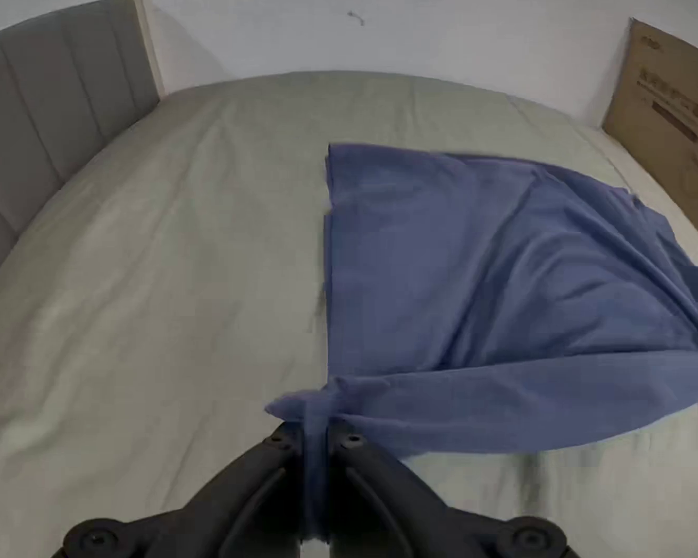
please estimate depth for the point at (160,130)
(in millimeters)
Its depth is about 451 millimeters.
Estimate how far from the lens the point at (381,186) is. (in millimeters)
It's 293 millimeters away.
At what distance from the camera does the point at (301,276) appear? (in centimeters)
The camera is 22.1 centimeters from the point at (301,276).
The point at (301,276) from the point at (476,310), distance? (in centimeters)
Roughly 13.0 centimeters.
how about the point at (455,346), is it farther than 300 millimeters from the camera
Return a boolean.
False
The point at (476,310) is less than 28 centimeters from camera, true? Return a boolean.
True
